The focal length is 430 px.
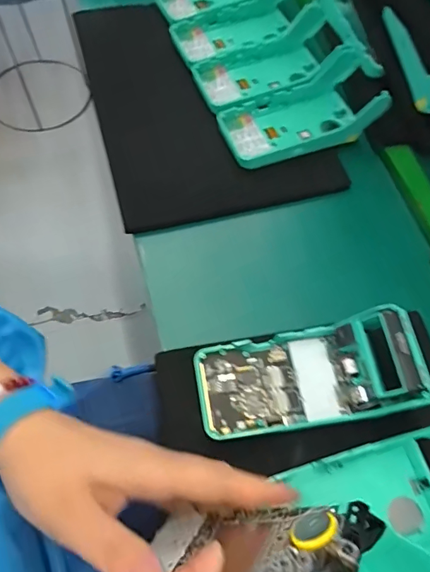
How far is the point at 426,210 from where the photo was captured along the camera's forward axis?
0.45 meters

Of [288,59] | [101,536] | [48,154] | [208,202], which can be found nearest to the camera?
[101,536]

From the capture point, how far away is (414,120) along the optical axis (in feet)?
1.58

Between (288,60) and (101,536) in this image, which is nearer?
(101,536)

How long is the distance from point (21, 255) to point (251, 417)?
1.50 m

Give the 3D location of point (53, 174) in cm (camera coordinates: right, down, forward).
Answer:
(-58.1, -40.2, 155.7)

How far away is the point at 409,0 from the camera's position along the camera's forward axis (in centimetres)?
48.0

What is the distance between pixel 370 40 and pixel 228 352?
429 millimetres

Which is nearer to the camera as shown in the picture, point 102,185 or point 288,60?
point 288,60

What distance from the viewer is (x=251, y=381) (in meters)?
0.36

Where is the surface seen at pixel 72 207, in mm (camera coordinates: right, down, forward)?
(-538, -298, 1633)

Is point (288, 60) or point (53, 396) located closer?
point (53, 396)

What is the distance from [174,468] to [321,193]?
0.33 m

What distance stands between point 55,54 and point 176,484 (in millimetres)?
1681

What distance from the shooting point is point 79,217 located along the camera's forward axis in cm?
165.6

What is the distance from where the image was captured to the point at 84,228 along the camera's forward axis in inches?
66.00

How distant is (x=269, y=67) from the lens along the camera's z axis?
54.4 centimetres

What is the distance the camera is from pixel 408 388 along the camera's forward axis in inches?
12.26

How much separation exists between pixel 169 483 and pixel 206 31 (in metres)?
0.54

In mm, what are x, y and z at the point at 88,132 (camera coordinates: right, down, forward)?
(-454, -554, 1557)

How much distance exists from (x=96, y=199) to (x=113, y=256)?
9.17 inches

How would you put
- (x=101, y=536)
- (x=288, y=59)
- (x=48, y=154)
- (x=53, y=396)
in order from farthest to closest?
(x=48, y=154) > (x=288, y=59) > (x=53, y=396) > (x=101, y=536)

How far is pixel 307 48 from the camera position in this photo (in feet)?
1.80
